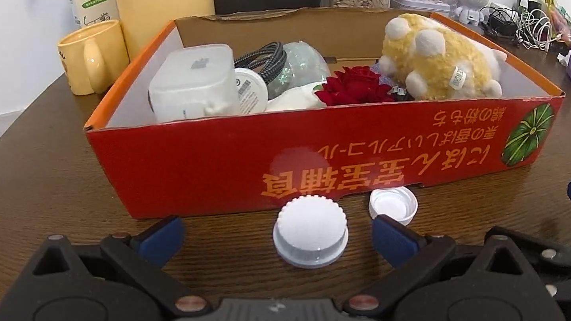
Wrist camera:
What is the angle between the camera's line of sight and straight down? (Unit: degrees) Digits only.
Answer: 49
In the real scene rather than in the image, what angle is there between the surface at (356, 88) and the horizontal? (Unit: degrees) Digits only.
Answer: 35
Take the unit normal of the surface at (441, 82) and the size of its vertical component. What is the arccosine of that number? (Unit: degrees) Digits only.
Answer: 88
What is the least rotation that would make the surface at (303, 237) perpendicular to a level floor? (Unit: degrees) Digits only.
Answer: 87
